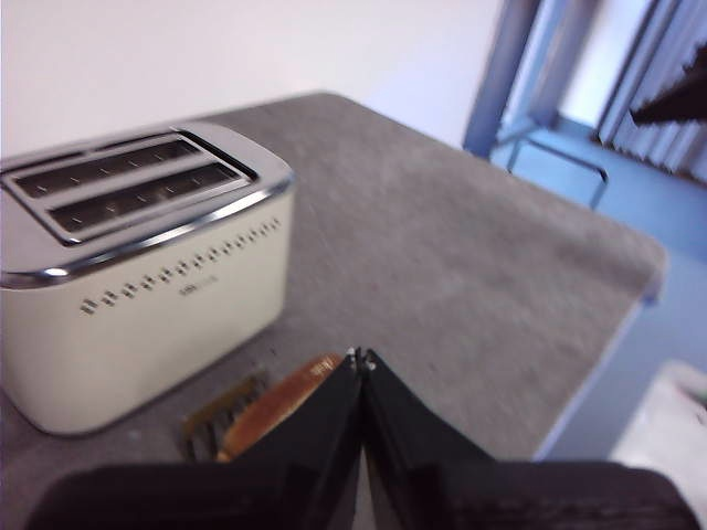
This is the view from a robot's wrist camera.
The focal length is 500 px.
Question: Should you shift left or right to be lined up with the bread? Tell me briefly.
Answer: The answer is left.

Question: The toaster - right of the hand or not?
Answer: Nope

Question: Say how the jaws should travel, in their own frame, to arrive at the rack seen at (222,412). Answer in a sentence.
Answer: You'd move 11.9 cm to the left, 19.8 cm down and 24.5 cm forward.

